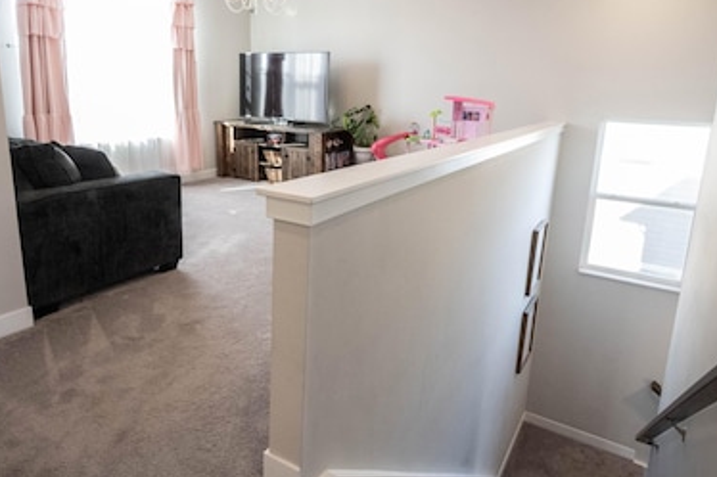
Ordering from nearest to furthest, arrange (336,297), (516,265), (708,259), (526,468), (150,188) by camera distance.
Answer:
(336,297) < (708,259) < (150,188) < (516,265) < (526,468)

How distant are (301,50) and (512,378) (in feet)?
14.4

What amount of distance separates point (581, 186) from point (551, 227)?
0.47m

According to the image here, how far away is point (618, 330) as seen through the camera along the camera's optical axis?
15.2 ft

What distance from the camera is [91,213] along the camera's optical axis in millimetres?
2629

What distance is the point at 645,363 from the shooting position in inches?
180

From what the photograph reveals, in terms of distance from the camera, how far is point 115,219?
110 inches

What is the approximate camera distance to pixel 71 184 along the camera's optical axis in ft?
8.72

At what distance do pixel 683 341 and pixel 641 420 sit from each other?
2.49m

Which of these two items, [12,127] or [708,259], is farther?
[12,127]

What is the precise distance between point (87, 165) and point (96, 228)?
18.0 inches

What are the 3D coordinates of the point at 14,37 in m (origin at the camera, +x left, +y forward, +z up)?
(3.02, 4.02, 1.77)

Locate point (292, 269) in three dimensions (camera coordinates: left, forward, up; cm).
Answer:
(18, 132, -8)

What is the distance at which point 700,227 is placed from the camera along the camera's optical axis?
2677mm

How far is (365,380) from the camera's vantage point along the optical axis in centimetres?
174

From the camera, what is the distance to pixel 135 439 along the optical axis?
1.77 m

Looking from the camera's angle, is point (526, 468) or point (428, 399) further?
point (526, 468)

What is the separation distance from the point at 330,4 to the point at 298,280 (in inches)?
203

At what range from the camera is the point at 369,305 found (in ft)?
5.39

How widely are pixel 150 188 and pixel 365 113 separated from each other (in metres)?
3.18

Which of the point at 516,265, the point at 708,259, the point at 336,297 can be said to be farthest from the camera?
the point at 516,265

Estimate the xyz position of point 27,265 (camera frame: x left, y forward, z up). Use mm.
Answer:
(1635, 2369, -122)

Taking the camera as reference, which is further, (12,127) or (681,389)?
(12,127)
